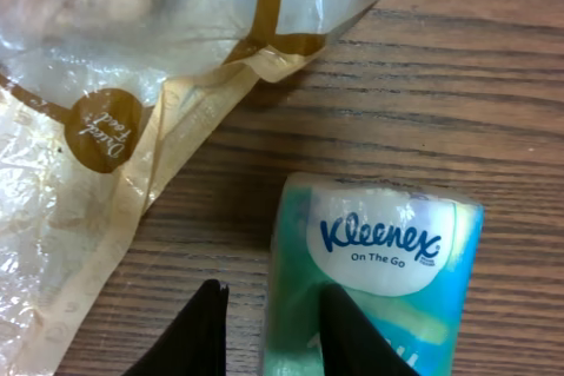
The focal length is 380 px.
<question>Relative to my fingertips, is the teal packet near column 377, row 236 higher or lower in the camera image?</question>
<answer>higher</answer>
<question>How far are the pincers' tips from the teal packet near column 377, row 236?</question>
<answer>29 mm</answer>
